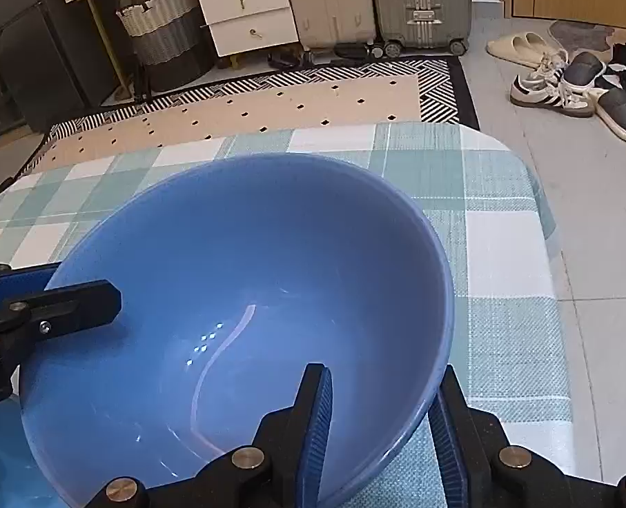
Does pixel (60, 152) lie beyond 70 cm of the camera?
Yes
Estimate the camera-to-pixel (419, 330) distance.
Looking through the camera, pixel (419, 330) is about 13 cm away.
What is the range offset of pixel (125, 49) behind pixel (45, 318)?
The depth of pixel (125, 49) exceeds that of pixel (45, 318) by 168 cm.
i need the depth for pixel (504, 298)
Pixel (504, 298) sits 22 cm from the camera.
